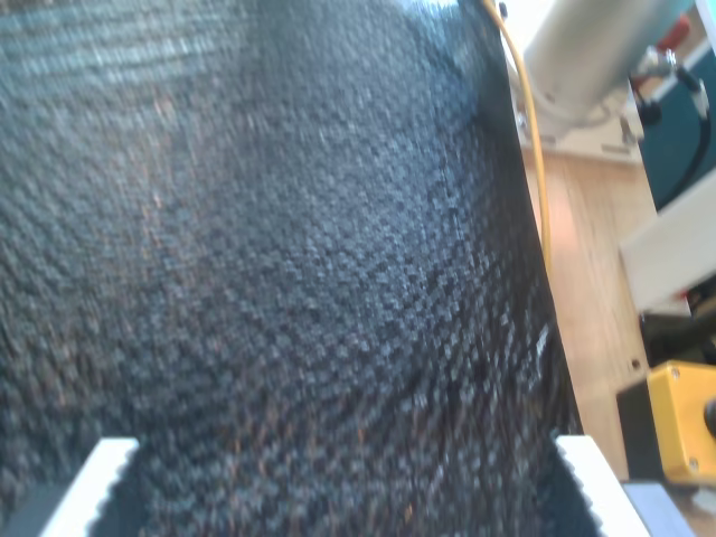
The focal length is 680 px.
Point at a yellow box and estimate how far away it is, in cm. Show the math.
Location: (677, 431)
Opposite edges: (681, 361), (681, 484)
Apparent size = 484 − 361 = 123 px
True size ≈ 7.8 cm
Depth = focal length × true size / apparent size = 680 × 7.8 / 123 = 43.1 cm
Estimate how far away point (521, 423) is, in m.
0.37
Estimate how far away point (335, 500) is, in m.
0.32
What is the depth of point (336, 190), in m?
0.41
